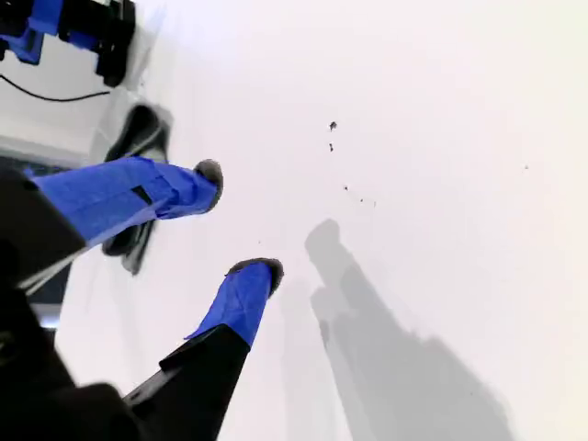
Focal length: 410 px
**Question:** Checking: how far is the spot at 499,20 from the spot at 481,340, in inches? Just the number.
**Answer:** 3.4

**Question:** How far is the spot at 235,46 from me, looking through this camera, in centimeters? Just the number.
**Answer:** 25.5

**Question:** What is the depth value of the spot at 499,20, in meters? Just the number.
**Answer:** 0.113

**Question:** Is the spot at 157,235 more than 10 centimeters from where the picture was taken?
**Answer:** yep

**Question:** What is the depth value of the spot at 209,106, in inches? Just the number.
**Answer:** 10.9

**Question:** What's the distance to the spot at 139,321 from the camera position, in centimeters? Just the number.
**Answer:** 33.9

